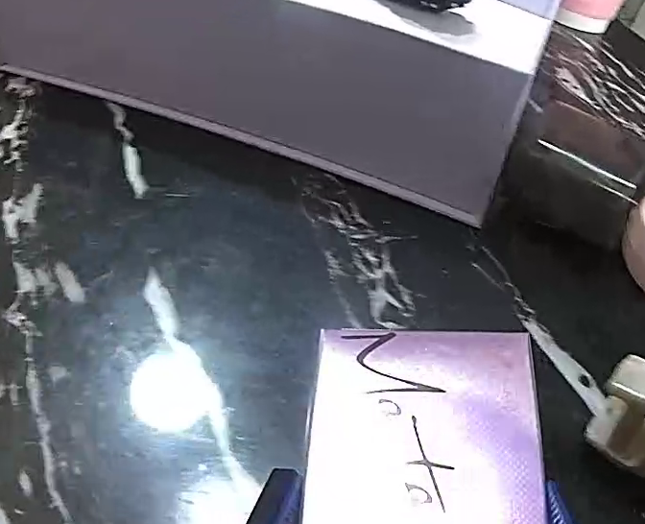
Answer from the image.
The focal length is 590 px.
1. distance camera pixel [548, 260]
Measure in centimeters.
Estimated at 18.7 cm.
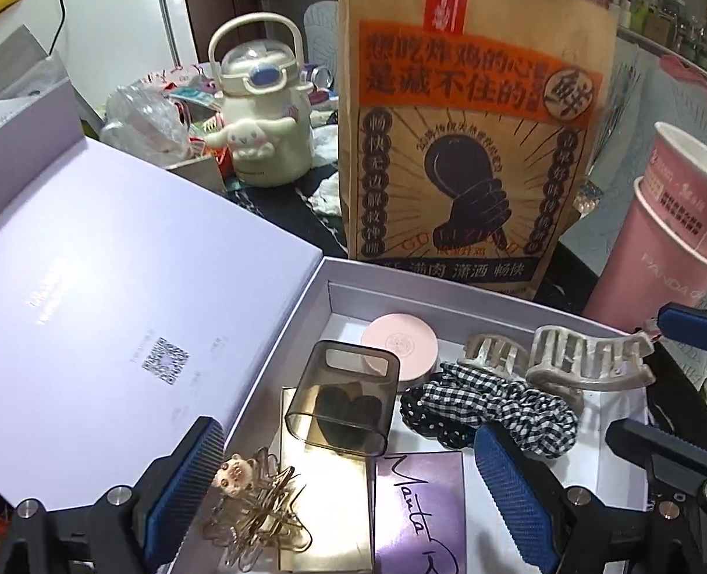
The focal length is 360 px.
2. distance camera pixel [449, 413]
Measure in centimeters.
Estimated at 17.8 cm.
